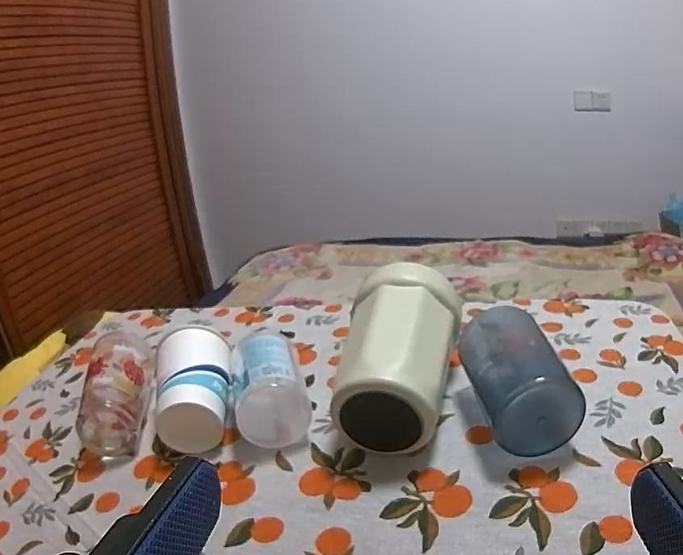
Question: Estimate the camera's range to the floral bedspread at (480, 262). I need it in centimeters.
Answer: 135.4 cm

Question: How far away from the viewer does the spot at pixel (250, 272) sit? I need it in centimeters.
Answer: 148.6 cm

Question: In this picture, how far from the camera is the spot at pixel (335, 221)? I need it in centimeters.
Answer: 242.2 cm

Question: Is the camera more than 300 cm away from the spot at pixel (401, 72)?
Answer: nope

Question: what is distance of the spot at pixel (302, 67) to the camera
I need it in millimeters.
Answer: 2164 mm

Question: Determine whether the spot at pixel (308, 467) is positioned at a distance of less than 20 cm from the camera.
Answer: nope

